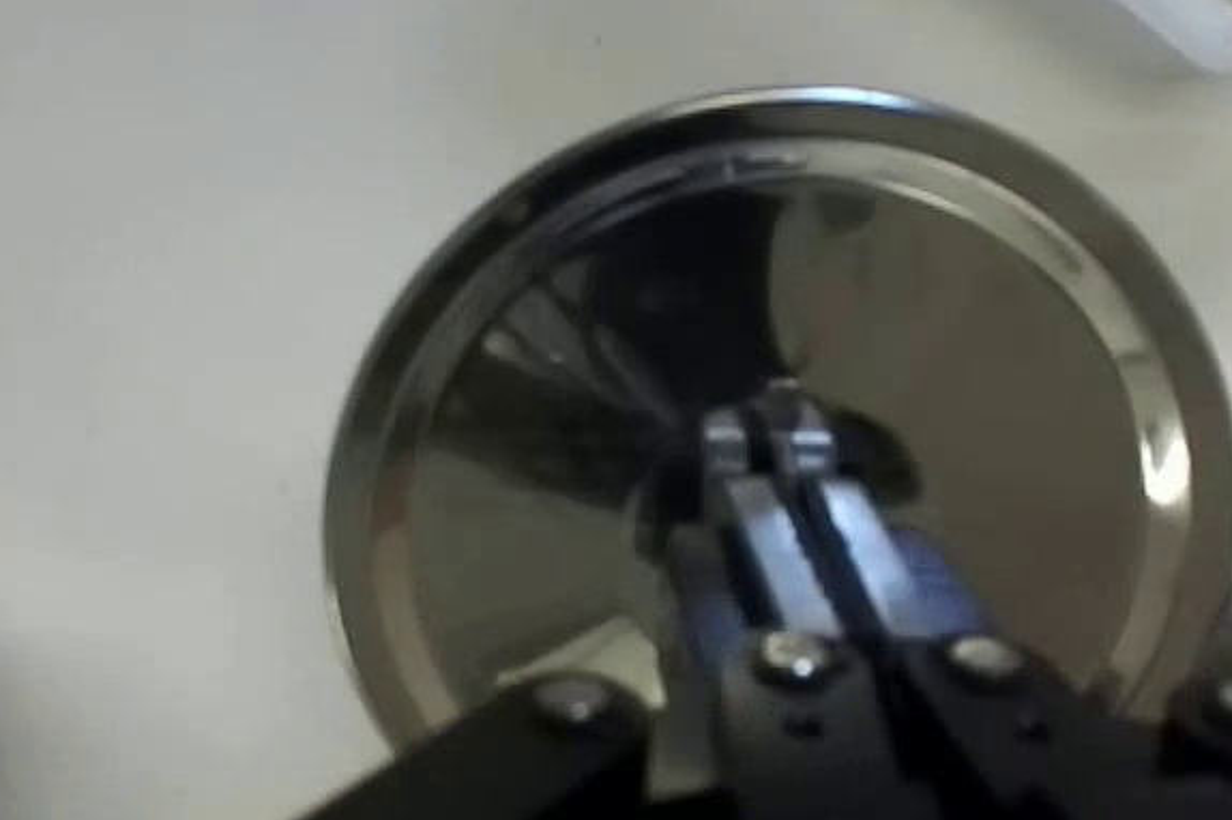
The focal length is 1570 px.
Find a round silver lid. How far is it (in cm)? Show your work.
Location: (827, 241)
Edge pixels: (327, 507), (1212, 356)
Size in pixels = √((1212 - 327)² + (507 - 356)²) = 898 px
True size ≈ 10.5 cm
Distance = focal length · true size / size in pixels = 1570 · 10.5 / 898 = 18.4 cm
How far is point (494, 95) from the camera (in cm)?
28.3
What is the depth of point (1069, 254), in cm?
18.0
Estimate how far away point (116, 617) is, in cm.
32.9
